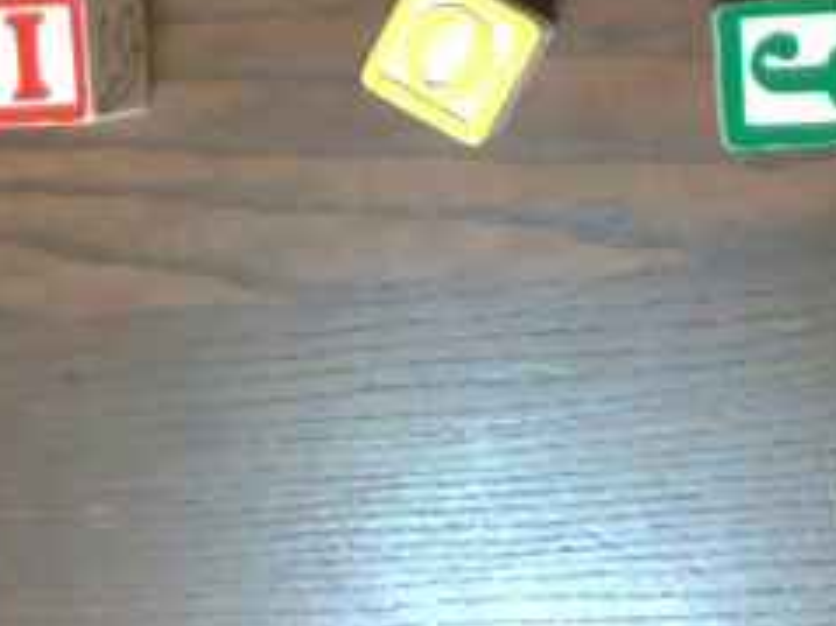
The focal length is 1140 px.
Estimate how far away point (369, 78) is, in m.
0.243
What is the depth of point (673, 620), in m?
0.278
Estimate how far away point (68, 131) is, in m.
0.286
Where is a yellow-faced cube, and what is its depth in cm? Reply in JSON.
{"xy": [463, 40], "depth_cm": 23.9}
